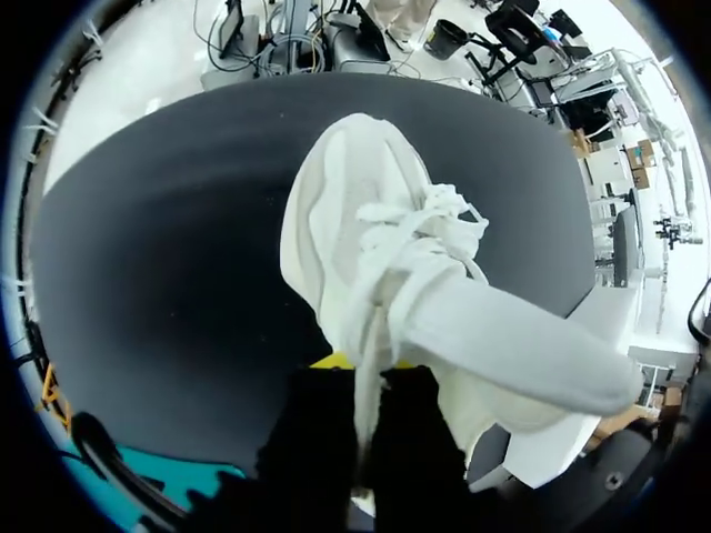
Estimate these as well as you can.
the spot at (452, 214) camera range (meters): 0.112
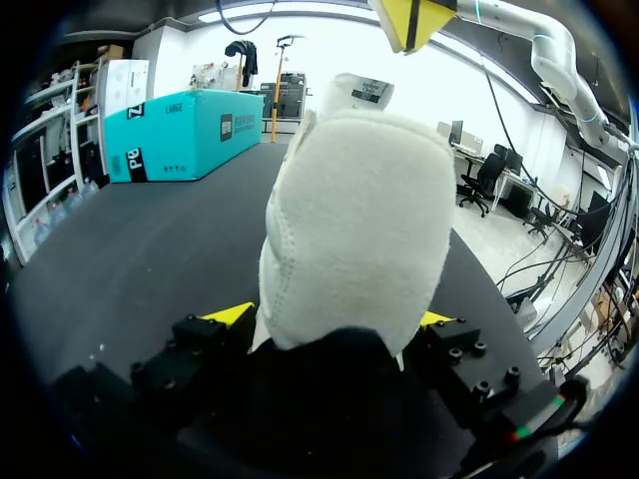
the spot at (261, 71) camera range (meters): 2.097
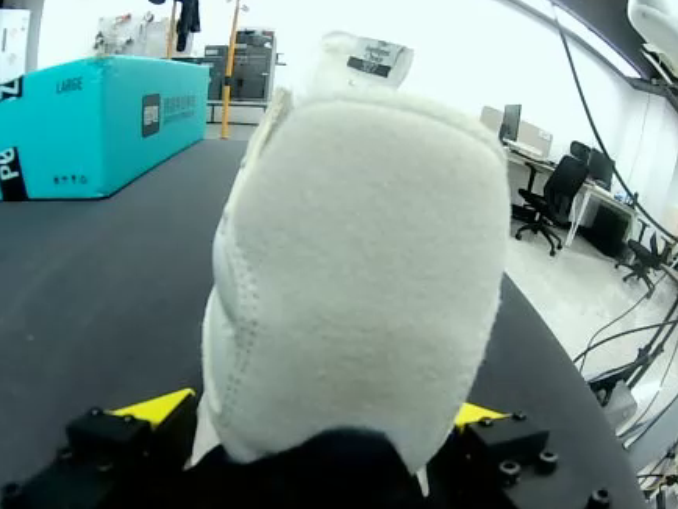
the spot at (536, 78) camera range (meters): 2.839
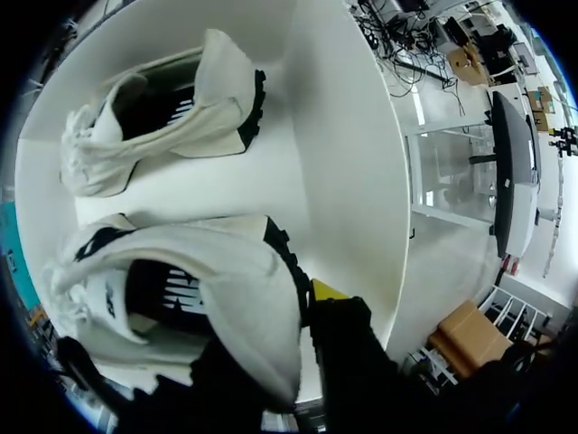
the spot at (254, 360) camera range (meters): 0.054
